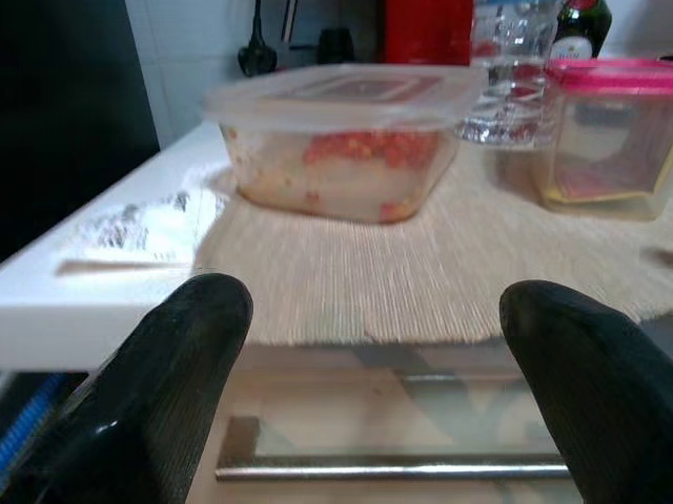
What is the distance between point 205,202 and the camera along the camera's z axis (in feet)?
0.720

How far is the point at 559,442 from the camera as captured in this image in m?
0.080

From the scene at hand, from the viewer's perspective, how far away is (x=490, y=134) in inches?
13.07

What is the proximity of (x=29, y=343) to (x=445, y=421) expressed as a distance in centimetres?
19.2

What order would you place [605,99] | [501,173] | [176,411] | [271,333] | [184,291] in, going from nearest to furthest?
[176,411] → [184,291] → [271,333] → [605,99] → [501,173]

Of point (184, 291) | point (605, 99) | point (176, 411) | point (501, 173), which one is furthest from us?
point (501, 173)

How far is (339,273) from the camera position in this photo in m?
0.168

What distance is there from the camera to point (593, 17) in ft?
1.680

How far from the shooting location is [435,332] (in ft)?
0.467

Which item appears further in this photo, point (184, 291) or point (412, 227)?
point (412, 227)

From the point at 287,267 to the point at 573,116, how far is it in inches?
6.03

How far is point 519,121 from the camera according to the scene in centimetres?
32.8

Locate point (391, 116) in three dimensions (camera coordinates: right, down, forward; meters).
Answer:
(0.025, -0.063, 0.197)

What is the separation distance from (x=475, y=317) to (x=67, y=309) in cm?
15.7

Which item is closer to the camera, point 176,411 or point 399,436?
point 176,411

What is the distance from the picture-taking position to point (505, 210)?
0.216 metres

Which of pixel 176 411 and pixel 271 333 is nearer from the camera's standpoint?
pixel 176 411

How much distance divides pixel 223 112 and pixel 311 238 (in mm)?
86

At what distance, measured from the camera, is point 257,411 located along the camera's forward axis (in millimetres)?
213

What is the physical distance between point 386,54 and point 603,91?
0.310 m

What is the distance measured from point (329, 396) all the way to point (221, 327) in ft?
0.442

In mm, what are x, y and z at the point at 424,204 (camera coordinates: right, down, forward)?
(45, -26, 222)

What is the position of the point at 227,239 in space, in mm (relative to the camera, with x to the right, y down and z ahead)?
(-48, -6, 188)
